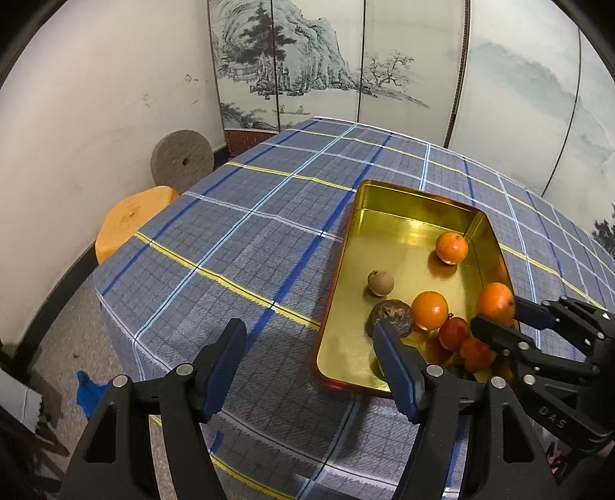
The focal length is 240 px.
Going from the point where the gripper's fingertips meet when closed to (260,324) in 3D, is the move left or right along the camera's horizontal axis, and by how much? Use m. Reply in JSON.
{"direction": "left", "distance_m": 0.043}

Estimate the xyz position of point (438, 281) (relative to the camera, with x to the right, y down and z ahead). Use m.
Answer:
(0.146, 0.024, 0.234)

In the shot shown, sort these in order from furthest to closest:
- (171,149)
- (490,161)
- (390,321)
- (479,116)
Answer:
1. (171,149)
2. (490,161)
3. (479,116)
4. (390,321)

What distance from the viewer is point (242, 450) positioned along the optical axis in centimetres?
13.0

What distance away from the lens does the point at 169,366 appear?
0.558ft

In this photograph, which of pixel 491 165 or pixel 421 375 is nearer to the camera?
pixel 421 375

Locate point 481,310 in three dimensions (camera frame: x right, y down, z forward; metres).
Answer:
(0.124, 0.036, 0.133)

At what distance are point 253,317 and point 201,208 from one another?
0.20 meters

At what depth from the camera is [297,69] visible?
0.95 meters

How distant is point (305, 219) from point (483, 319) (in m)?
0.23

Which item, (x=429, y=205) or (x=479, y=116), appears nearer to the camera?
(x=429, y=205)

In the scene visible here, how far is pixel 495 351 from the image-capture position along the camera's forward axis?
111 millimetres

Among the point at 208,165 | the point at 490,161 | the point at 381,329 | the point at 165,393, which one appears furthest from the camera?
the point at 208,165

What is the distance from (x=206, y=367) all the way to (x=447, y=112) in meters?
1.02

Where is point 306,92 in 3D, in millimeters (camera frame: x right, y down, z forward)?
(-9, -908, 1048)

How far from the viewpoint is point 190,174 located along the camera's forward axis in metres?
1.36

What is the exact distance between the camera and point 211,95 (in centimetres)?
127.0

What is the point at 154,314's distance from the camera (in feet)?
0.68

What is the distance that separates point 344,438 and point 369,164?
1.376ft

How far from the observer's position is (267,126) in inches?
51.94

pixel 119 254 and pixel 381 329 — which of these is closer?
pixel 381 329

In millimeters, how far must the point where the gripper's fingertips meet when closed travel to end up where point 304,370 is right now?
73

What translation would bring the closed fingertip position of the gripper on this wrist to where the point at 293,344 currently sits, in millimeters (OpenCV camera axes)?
(-12, 37, 63)

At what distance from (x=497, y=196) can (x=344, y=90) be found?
0.95 m

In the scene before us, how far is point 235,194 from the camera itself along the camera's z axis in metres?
0.34

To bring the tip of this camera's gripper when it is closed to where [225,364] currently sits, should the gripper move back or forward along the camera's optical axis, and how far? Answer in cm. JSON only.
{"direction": "back", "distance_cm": 4.8}

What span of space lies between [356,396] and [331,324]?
6.9 centimetres
